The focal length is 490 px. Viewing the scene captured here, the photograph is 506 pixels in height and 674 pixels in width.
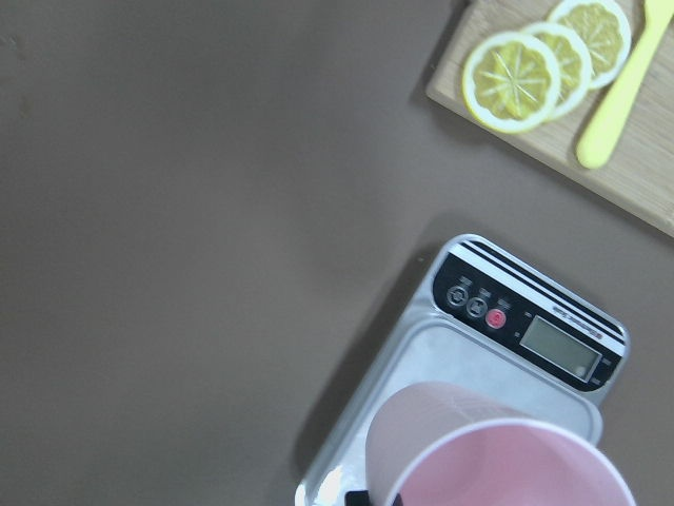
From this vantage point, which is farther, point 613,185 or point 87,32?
point 613,185

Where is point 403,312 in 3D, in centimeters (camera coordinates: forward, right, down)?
(29.6, 4.0, 3.4)

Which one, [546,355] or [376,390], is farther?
[546,355]

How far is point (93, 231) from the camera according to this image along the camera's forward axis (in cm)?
28.6

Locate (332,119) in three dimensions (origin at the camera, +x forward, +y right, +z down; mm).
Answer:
(298, -3, -83)

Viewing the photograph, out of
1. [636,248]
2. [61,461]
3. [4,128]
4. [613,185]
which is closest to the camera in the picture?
[4,128]

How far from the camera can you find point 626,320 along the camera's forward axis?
341mm

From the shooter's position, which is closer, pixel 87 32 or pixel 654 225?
pixel 87 32

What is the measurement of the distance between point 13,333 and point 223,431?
136mm

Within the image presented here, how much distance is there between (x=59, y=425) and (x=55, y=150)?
0.534ft

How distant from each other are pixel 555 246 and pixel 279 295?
0.186 meters

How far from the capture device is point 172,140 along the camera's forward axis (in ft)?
0.941

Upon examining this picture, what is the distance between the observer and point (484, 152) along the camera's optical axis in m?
0.314

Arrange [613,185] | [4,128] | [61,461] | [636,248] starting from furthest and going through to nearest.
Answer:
1. [636,248]
2. [613,185]
3. [61,461]
4. [4,128]

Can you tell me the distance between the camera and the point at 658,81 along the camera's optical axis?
0.314 metres

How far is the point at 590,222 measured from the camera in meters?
0.331

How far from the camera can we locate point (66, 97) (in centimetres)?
27.7

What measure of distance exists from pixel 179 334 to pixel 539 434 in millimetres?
205

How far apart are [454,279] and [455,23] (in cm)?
15.8

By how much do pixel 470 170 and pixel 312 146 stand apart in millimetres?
102

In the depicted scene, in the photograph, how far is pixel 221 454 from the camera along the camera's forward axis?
309 mm

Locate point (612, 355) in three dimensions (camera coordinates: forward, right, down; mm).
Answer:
(321, 181, 66)

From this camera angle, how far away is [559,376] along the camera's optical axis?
0.315m
